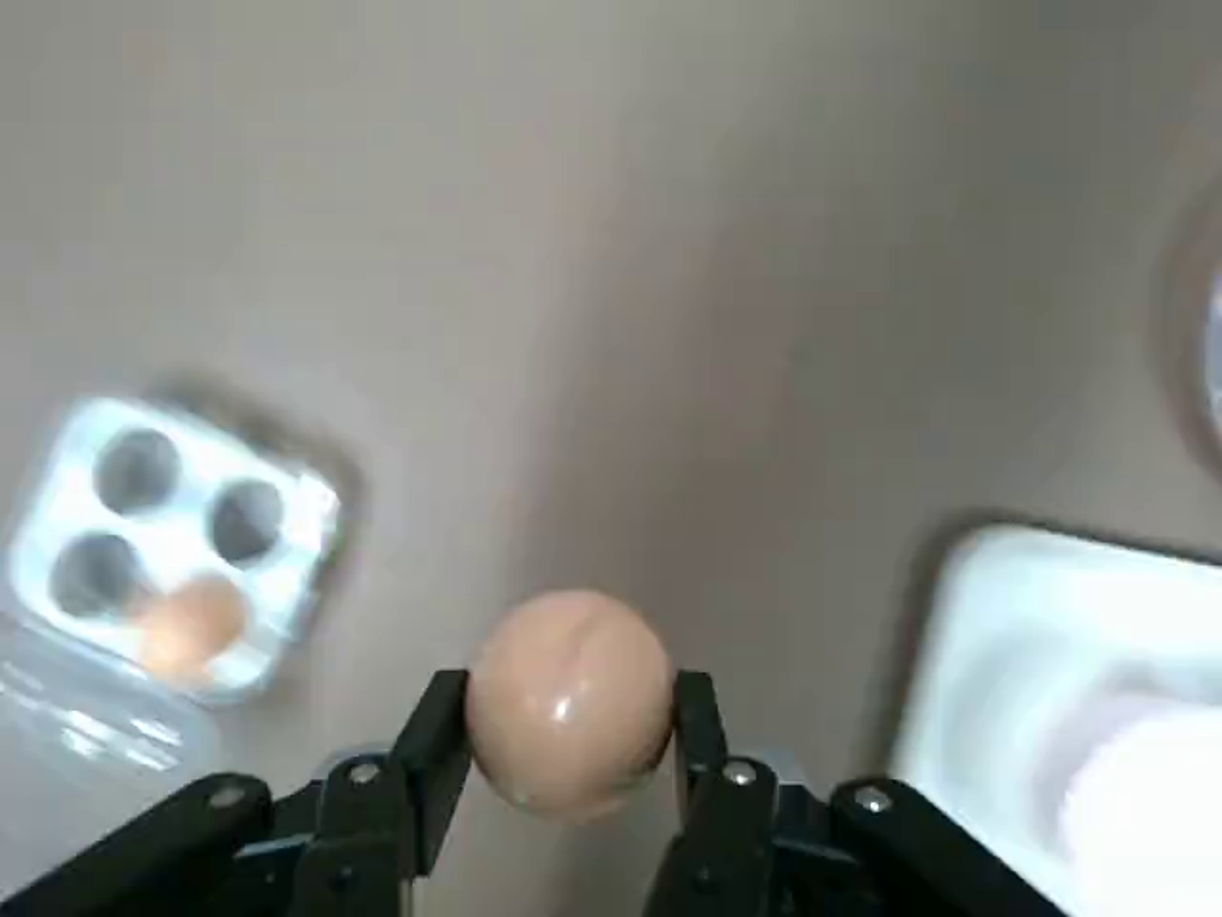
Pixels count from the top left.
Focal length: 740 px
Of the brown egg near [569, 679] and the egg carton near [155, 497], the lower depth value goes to the brown egg.
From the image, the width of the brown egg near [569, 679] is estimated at 38 mm.
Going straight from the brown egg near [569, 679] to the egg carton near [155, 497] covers 257 mm.
